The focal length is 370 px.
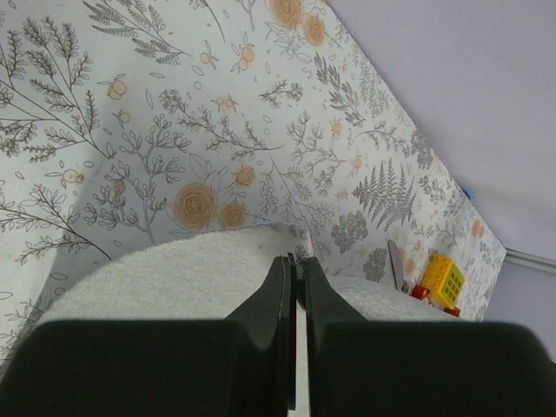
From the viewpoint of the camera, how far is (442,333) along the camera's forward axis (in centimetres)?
3.2

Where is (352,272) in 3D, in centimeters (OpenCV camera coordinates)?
(10.0, 8.5, 49.1)

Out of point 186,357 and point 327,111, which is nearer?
point 186,357

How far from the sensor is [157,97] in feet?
0.943

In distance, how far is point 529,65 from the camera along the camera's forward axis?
0.325 metres

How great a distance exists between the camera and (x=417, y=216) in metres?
0.578

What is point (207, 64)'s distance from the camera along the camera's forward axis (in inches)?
12.12

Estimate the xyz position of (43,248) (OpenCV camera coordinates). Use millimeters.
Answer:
(-156, 27, 259)

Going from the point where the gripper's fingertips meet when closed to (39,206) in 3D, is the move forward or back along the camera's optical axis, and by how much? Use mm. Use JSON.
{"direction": "forward", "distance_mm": 104}

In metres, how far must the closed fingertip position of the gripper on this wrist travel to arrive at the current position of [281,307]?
0.059

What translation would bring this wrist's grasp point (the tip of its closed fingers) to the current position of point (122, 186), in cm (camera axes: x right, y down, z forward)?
(-12.3, -3.7, 13.5)

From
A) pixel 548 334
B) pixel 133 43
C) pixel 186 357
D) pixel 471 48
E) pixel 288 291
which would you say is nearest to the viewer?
pixel 186 357

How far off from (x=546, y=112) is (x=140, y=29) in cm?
39.4

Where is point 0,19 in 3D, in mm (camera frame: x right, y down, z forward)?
(-157, -107, 224)

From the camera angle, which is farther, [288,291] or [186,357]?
[288,291]

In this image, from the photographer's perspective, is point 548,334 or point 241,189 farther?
point 548,334

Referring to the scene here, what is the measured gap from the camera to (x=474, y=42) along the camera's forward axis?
0.331m

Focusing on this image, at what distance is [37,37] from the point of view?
23.6 cm

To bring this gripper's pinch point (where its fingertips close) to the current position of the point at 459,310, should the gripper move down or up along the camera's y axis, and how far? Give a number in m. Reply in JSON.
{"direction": "down", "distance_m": 0.180}

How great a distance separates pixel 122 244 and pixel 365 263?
1.064ft

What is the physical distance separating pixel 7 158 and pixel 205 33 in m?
0.165

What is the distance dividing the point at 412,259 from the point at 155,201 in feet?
1.439

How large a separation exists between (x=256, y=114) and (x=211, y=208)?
9.6 cm

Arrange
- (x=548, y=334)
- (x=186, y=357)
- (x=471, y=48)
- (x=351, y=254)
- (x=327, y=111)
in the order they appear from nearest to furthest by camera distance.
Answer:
1. (x=186, y=357)
2. (x=471, y=48)
3. (x=327, y=111)
4. (x=351, y=254)
5. (x=548, y=334)

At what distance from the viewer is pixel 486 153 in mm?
512

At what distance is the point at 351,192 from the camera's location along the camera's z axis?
0.458m

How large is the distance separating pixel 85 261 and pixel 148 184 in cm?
7.0
